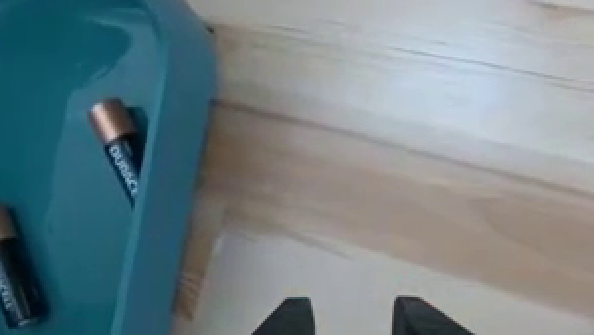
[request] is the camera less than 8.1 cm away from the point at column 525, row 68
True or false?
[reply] False
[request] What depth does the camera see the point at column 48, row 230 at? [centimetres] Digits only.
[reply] 25.0
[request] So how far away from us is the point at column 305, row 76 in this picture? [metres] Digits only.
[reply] 0.225
